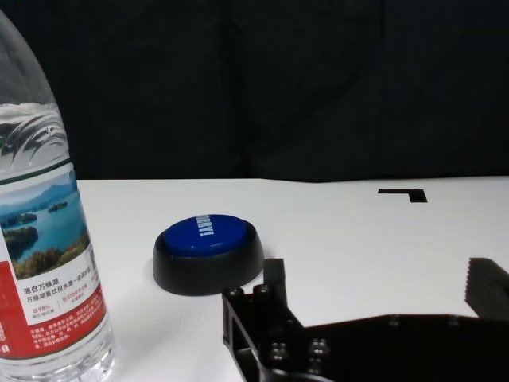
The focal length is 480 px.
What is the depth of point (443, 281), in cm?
34.3
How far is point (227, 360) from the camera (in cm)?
27.8
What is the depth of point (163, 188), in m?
0.596
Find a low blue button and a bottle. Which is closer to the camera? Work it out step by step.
Low blue button: pixel (205, 235), depth ≈ 35.5 cm
Bottle: pixel (56, 329), depth ≈ 23.7 cm
Compare the depths: 23.7 < 35.5
Closer to the camera: bottle
